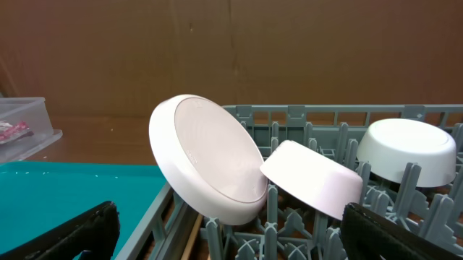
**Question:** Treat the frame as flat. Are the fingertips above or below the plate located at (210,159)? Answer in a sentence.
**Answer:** In the frame, the fingertips are below the plate located at (210,159).

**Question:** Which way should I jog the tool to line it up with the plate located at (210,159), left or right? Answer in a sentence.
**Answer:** I'm going with left.

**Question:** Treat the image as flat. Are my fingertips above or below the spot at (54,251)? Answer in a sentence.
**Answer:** In the image, the fingertips are above the spot at (54,251).

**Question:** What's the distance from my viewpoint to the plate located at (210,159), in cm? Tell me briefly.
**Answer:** Close to 25.5 cm.

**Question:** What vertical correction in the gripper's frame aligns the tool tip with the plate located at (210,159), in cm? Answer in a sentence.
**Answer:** Shift 6.5 cm down.

